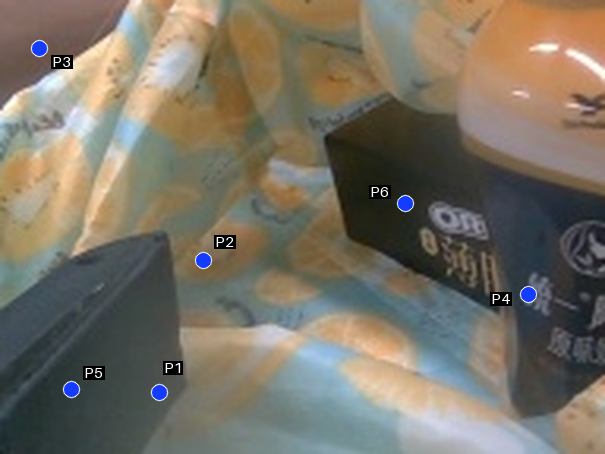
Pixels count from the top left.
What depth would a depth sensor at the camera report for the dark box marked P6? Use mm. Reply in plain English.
I'd estimate 255 millimetres.
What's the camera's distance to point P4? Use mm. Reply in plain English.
Close to 133 millimetres.
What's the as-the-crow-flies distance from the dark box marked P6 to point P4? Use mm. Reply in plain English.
Around 124 millimetres, point to point.
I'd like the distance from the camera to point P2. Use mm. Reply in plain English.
I'd estimate 292 millimetres.
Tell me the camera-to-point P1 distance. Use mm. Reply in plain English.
Roughly 86 millimetres.
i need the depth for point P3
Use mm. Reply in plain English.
Maybe 334 millimetres.
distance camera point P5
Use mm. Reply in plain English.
Its depth is about 69 millimetres.
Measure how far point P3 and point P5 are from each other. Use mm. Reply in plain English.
approx 296 millimetres
